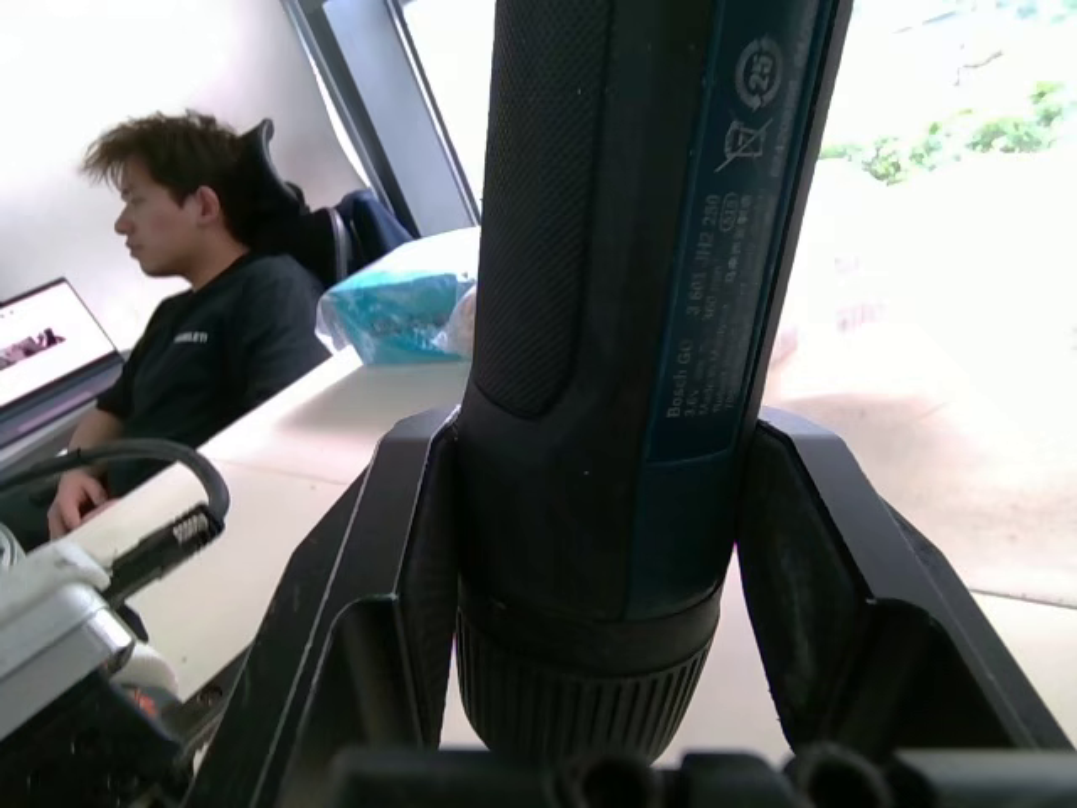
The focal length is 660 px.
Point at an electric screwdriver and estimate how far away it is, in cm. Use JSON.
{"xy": [648, 147], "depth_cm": 5.8}
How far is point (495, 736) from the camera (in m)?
0.093
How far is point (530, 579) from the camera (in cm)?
7.8
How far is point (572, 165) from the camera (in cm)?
6.0
